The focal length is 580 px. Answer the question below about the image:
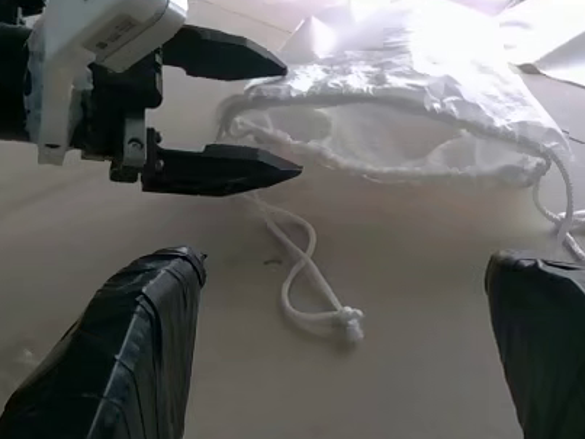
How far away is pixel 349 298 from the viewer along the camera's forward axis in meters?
0.24

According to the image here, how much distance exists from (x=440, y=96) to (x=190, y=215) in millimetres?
136

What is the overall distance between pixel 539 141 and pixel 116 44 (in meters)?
0.19

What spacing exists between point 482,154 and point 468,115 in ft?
0.08

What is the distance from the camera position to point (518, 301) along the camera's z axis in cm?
8.8

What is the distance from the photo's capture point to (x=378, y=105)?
0.921 ft

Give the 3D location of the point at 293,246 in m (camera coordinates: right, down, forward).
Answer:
(0.001, 0.012, 0.265)

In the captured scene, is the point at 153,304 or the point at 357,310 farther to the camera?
the point at 357,310

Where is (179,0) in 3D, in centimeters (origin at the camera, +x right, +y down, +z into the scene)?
(-3.7, -7.1, 18.4)

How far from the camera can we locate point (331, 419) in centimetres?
19.2

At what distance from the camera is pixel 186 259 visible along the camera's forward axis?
95 mm

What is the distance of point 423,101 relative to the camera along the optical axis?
26.9cm

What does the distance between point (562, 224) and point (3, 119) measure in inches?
9.83

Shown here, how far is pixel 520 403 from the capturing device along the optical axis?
0.09m

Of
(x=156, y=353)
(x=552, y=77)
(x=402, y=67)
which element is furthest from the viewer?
(x=552, y=77)

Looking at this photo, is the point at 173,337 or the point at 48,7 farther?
the point at 48,7

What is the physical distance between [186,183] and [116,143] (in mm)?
36

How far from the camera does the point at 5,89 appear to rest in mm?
226

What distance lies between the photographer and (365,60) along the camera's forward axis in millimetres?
318

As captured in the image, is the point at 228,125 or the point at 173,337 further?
the point at 228,125

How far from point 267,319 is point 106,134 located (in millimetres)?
100

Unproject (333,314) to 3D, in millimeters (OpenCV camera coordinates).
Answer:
(16, 38, 228)

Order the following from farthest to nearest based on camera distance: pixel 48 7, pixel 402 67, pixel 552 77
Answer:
pixel 552 77 > pixel 402 67 > pixel 48 7
